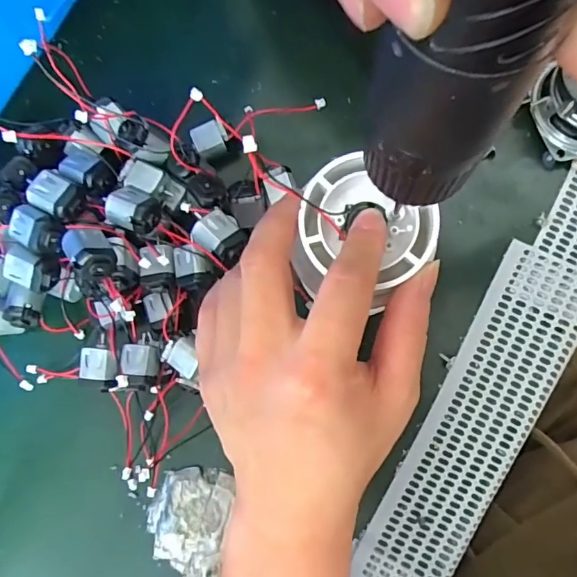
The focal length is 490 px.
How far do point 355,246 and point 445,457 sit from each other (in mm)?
147

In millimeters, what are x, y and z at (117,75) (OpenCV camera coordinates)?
(-99, -124, 300)

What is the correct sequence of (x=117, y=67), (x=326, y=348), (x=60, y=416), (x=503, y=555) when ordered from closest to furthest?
(x=326, y=348) → (x=503, y=555) → (x=117, y=67) → (x=60, y=416)

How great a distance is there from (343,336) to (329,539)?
84 mm

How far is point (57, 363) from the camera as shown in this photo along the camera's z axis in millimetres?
280

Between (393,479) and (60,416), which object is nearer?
(393,479)

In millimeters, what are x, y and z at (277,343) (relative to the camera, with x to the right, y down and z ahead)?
(-4, 19, 171)

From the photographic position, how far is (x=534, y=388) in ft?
0.83

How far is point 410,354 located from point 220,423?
0.268ft

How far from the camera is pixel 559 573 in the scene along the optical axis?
0.809 feet

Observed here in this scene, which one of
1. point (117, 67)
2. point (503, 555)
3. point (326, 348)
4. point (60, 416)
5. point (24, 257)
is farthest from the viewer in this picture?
point (60, 416)

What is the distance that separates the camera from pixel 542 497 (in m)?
0.28

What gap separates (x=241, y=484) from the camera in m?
0.20

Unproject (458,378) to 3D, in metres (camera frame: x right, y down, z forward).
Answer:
(0.092, 0.049, 0.261)

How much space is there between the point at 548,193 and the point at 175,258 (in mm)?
203

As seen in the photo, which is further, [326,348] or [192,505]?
[192,505]

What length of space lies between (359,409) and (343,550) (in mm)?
70

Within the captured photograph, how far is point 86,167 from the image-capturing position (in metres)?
0.26

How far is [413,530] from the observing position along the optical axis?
0.839ft

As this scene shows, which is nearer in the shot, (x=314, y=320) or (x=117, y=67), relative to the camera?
(x=314, y=320)

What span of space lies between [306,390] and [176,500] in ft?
0.51

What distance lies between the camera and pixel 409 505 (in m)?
0.26

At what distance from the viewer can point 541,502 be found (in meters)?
0.28
